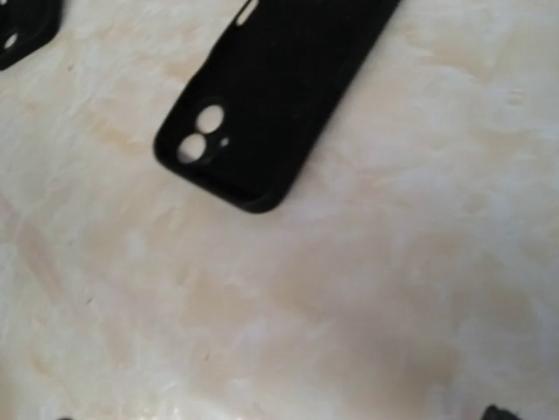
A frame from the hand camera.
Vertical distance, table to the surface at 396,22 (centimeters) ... 0.0
